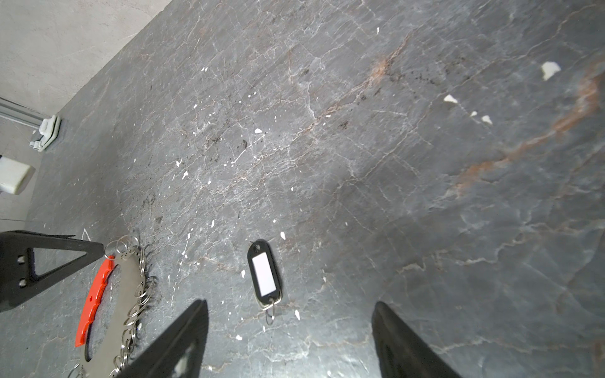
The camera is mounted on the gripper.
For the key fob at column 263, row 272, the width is 23 mm.
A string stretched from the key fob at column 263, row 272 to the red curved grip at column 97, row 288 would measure 270 mm.
